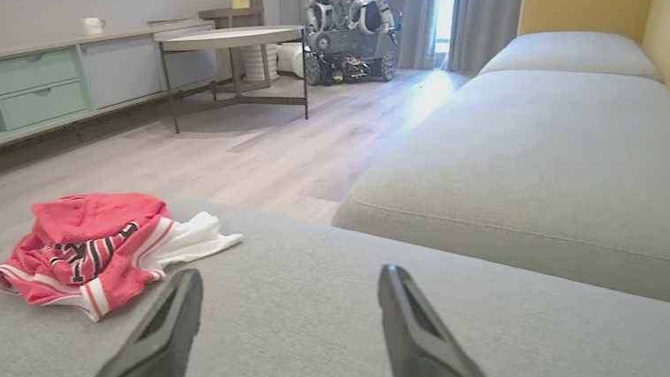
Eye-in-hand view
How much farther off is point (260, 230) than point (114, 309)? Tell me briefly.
By about 15.3 centimetres.
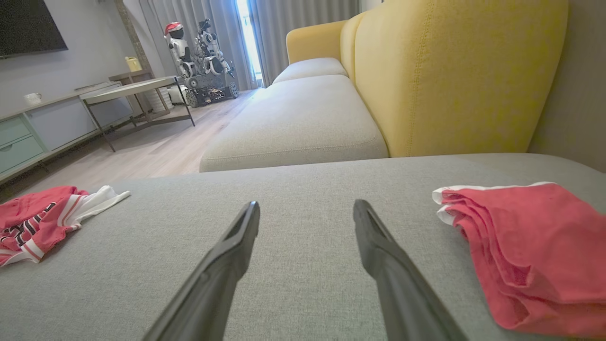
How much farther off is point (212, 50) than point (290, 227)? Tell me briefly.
By about 280.3 centimetres.
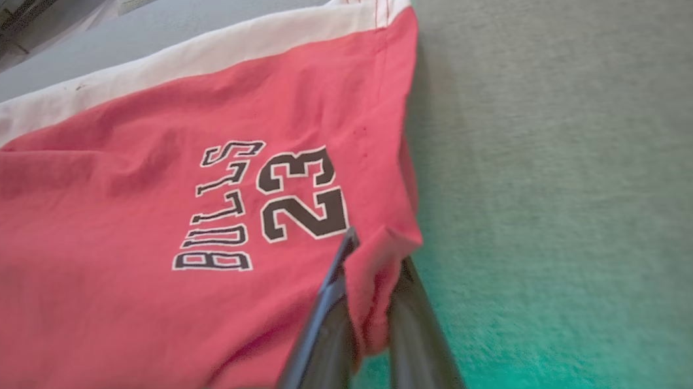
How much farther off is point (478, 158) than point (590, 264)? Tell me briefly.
By about 2.6 centimetres.
